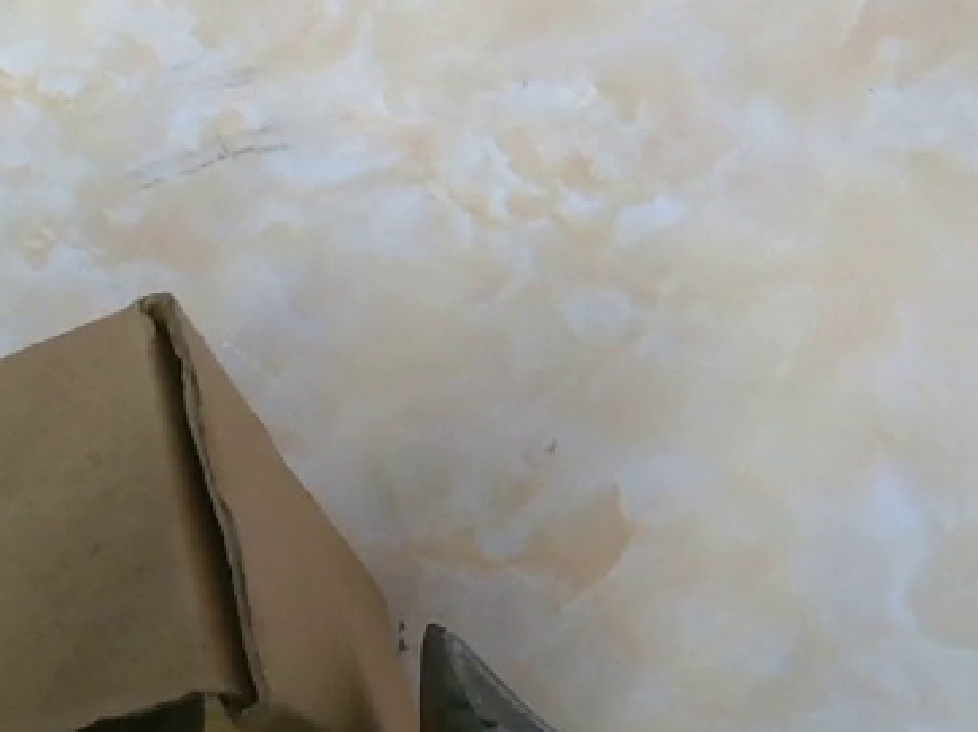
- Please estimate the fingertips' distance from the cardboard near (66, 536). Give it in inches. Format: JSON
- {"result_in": 2.0}
